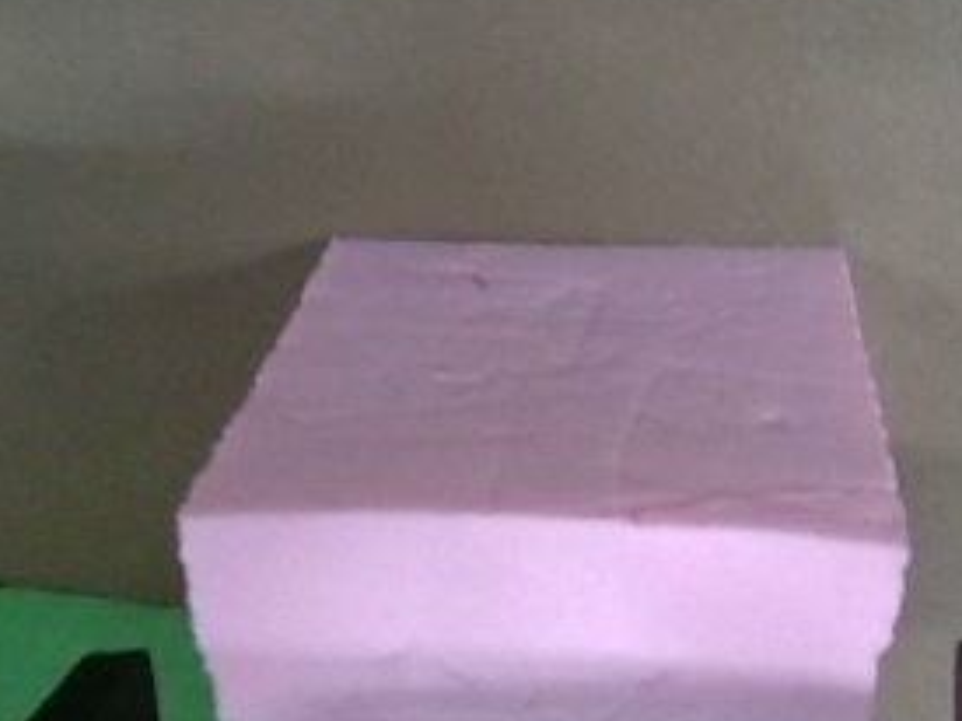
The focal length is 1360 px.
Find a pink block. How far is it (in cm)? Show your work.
Position in the image: (543, 523)
Edge pixels: (197, 626), (890, 626)
Size in the image = 890 - 197 = 693 px
Real size ≈ 5.9 cm
Distance from the camera = focal length * real size / size in the image = 1360 * 5.9 / 693 = 11.6 cm
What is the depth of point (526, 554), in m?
0.113
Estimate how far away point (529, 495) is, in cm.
11.5
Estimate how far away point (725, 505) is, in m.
0.115
